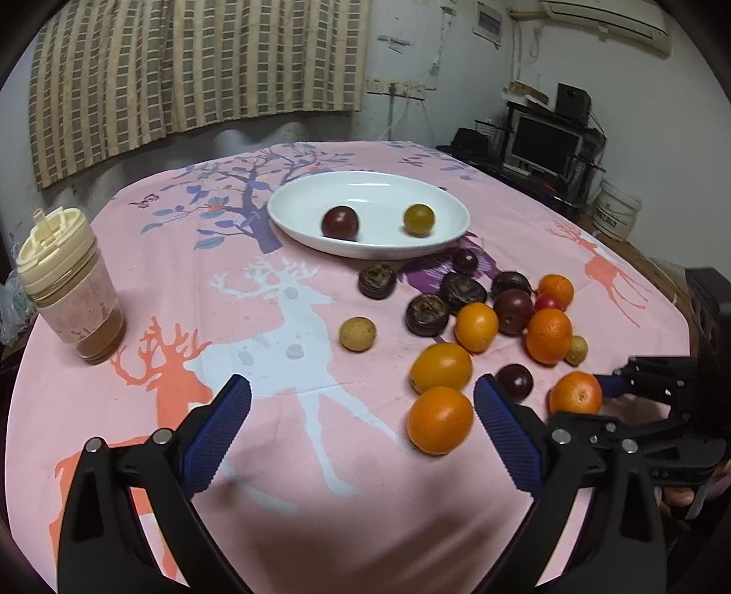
How far is the spot at pixel (496, 134) from where the picture was taken, in mm? Answer in a sentence. -> In camera coordinates, the spot at pixel (496, 134) has a depth of 1286mm.
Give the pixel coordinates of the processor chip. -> I can't find the processor chip in this picture.
Does the camera see the yellow-green fruit seen at (418, 220) at a greater distance than the spot at pixel (195, 298)? -> yes
Point to any table. -> (137, 283)
How far away does the white oval plate sit from the point where this was shot, in mm? Answer in a sentence. -> The scene depth at the white oval plate is 423mm.
Point to a monitor, then give the depth in mm. -> (543, 142), 1145mm
Is it the spot at pixel (384, 330) or the spot at pixel (326, 61) that's closer to the camera? Answer in a sentence. -> For the spot at pixel (384, 330) versus the spot at pixel (326, 61), closer to the camera is the spot at pixel (384, 330).
